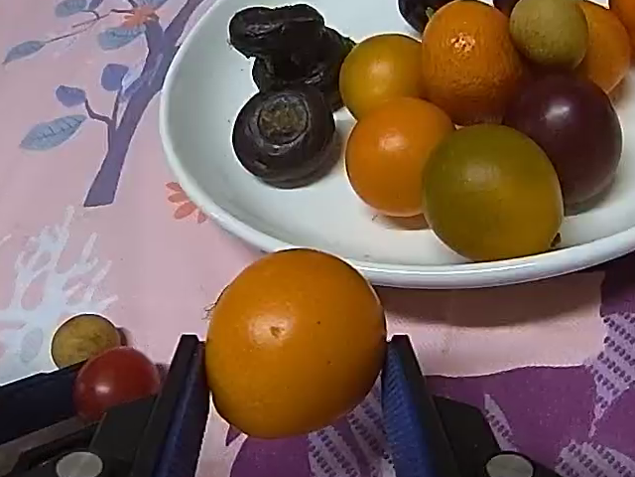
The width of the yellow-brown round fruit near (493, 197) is 3.7 centimeters.
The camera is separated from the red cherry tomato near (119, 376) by 18.0 centimeters.
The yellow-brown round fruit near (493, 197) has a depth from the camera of 15.0 centimeters.
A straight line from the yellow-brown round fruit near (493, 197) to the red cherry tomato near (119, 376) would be 12.3 centimeters long.
